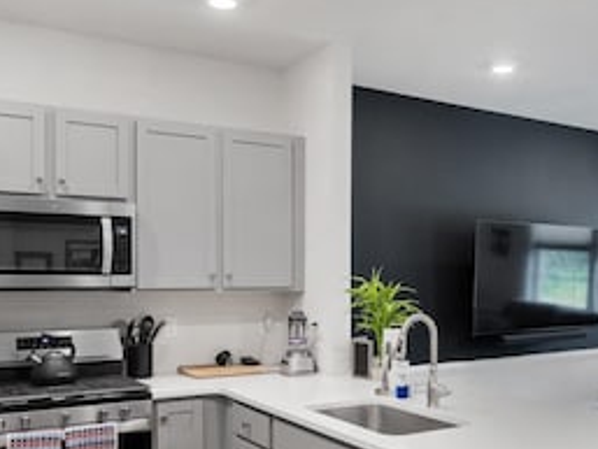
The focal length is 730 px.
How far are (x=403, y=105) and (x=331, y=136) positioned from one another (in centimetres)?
135

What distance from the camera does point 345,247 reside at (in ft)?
13.5

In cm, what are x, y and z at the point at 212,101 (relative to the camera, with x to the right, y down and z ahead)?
(-48, -71, 451)

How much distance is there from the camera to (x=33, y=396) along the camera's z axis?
11.0 ft

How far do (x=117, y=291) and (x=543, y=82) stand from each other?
3045mm

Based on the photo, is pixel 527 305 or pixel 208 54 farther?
pixel 527 305

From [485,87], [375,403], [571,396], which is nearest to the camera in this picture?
[375,403]

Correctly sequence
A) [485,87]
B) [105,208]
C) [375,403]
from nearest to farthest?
1. [375,403]
2. [105,208]
3. [485,87]

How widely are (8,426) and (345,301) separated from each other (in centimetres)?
176

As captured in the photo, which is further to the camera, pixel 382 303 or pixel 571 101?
pixel 571 101

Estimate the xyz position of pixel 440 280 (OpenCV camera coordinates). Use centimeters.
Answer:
(107, 42, 538)

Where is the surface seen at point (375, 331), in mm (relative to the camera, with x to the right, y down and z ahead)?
(427, 585, 3939)

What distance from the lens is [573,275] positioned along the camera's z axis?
5858mm

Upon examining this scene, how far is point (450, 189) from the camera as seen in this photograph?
548cm

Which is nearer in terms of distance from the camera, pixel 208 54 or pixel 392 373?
pixel 392 373

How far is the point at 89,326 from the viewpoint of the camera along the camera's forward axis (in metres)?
4.05

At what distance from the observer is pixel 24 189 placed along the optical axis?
376 centimetres

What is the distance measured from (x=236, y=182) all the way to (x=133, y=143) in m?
0.58

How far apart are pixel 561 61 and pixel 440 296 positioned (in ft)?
6.21

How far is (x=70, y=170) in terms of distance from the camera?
3.85 m

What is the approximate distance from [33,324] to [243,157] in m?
1.40

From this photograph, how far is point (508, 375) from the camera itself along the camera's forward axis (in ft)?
18.4

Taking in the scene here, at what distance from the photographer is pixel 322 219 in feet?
13.7
